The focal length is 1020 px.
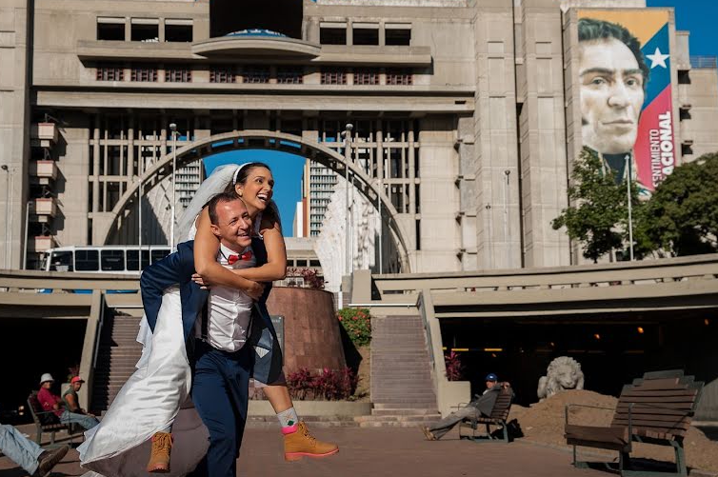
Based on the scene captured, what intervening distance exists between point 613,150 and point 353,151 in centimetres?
1446

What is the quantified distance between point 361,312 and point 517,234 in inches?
913

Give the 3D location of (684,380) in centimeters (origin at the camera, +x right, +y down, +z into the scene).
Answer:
(337, 147, 1061)

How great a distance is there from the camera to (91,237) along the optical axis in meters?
55.9

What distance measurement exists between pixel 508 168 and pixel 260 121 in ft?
46.8

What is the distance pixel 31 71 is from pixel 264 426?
3777 centimetres

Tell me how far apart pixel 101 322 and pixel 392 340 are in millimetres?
8773

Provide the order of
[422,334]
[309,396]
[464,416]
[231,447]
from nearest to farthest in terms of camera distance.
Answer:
[231,447] → [464,416] → [309,396] → [422,334]

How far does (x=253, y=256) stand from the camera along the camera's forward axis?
20.6ft

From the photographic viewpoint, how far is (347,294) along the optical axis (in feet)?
135

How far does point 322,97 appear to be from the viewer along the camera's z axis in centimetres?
5635

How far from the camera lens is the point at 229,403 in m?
5.93

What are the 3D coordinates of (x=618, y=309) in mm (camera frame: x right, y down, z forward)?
(7875, 2169, 31005)

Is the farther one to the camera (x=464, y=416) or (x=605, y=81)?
(x=605, y=81)

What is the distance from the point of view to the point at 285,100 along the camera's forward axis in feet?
184

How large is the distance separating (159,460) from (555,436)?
12586 mm

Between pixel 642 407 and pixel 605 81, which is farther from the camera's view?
pixel 605 81

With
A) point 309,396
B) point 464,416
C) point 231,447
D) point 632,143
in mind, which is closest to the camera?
point 231,447

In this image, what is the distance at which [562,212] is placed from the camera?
50.0 meters

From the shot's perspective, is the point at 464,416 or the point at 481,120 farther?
the point at 481,120

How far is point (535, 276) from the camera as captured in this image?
116 feet

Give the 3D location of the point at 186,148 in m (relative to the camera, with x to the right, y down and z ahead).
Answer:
(-9.55, -5.00, 56.07)

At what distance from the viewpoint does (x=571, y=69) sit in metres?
55.8
